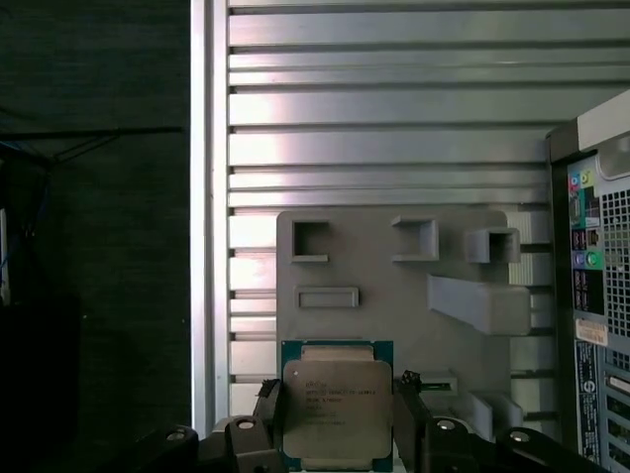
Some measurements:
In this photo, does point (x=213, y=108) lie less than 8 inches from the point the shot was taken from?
No
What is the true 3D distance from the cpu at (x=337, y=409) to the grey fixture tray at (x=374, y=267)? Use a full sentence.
Taking depth into account, the cpu at (x=337, y=409) and the grey fixture tray at (x=374, y=267) are 8.8 inches apart.
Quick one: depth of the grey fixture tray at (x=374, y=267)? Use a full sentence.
The z-distance from the camera to the grey fixture tray at (x=374, y=267) is 14.5 inches.
